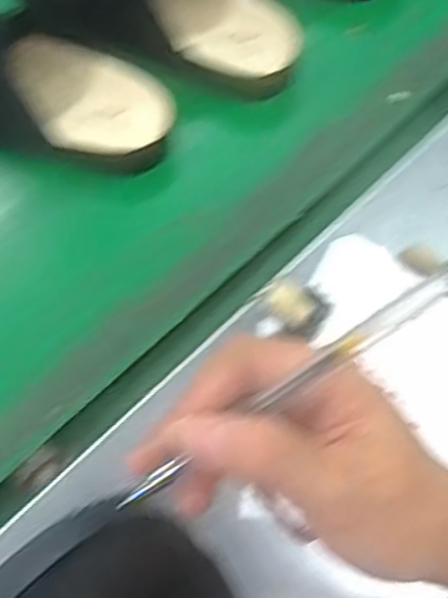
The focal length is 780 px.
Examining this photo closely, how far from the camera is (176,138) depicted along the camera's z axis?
69.8 cm

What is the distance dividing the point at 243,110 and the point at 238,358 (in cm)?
49.1

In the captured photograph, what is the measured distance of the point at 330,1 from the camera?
0.711 meters

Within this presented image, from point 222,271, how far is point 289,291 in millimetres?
98

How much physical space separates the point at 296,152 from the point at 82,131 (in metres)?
0.190

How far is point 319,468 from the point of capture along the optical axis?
0.240 m

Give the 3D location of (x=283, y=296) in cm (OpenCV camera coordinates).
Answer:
(4.4, -0.2, 58.2)

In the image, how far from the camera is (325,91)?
0.706 m

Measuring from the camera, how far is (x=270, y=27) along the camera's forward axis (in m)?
0.688

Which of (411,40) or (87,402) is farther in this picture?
(411,40)

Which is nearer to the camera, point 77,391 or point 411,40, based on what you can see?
point 77,391

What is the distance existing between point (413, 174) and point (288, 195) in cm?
10.9

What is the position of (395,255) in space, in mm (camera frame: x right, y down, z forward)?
(136, -35, 626)

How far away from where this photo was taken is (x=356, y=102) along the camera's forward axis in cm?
70.4

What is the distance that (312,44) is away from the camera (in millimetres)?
707

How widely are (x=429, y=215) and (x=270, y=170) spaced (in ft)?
0.478

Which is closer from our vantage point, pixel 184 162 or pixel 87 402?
pixel 87 402

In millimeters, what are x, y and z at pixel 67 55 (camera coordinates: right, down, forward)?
(-130, -204, 657)

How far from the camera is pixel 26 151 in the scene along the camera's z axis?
0.675 metres

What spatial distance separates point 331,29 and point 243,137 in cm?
12.4

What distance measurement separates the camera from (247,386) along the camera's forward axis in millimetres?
258
